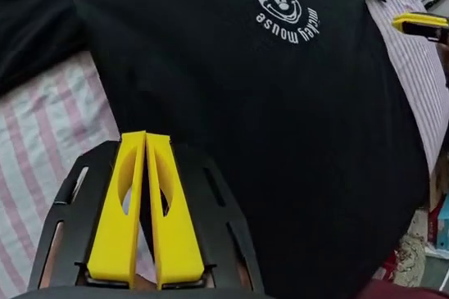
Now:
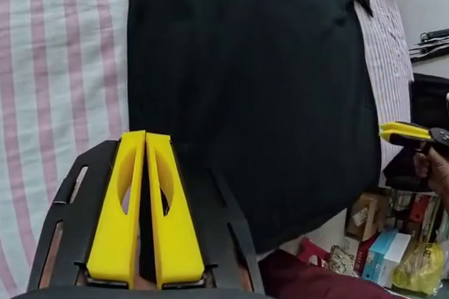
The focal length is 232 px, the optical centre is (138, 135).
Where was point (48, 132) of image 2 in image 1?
out of view
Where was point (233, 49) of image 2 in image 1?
[252, 177]
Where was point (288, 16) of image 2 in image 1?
[307, 88]
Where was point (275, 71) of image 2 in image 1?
[303, 171]
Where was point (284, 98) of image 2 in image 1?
[316, 194]
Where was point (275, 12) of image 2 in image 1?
[291, 94]
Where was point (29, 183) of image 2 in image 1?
out of view
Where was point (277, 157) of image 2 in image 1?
[315, 254]
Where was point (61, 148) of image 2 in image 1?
out of view
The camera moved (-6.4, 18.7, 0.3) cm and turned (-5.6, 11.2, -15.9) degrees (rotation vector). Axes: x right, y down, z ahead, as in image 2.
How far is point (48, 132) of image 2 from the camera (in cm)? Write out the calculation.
Same point in image 1: out of view, so can't triangulate
Depth by eye ≈ 26.0 cm
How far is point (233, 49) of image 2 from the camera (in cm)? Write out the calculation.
Same point in image 1: (252, 177)
Lens distortion: too large to triangulate
Depth by eye ≈ 31.5 cm
